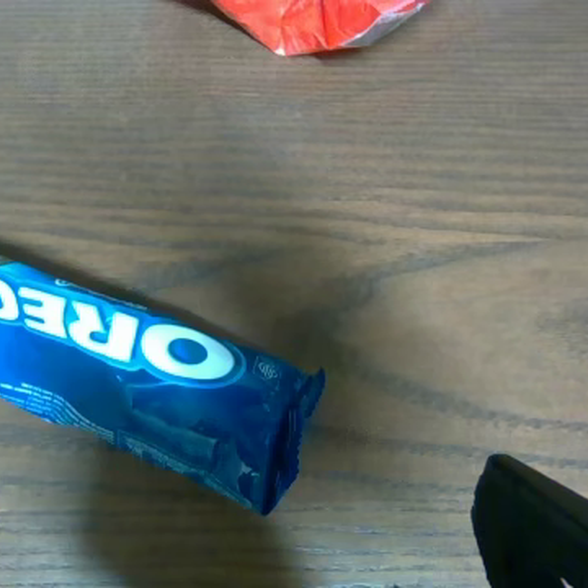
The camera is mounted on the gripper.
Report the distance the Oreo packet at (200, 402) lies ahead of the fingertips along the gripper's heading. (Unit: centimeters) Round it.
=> I'd say 6cm.
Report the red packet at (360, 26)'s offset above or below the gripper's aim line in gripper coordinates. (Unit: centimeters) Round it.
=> Move 8cm up.
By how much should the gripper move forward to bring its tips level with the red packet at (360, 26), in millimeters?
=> I'd say 177mm.
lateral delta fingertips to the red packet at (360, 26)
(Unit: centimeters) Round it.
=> That's 6cm to the right.
